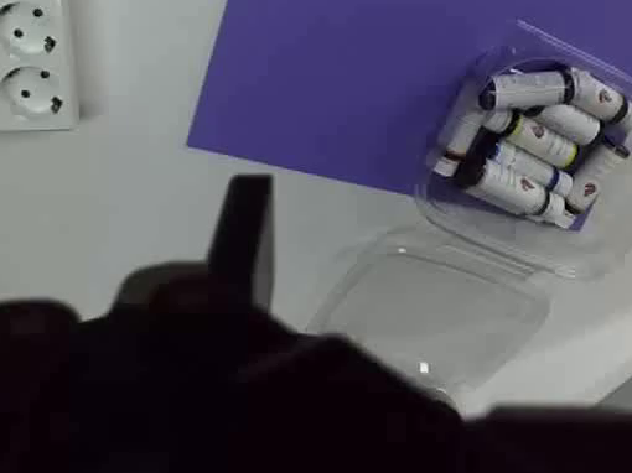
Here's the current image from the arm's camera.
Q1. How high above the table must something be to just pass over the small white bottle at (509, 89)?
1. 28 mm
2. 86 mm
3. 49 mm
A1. 3.

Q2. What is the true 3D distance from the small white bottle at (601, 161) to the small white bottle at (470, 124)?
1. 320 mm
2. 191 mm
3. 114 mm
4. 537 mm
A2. 3.

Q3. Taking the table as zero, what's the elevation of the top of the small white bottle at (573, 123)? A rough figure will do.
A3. 25 mm

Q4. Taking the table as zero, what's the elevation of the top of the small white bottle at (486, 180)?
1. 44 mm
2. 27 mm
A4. 1.

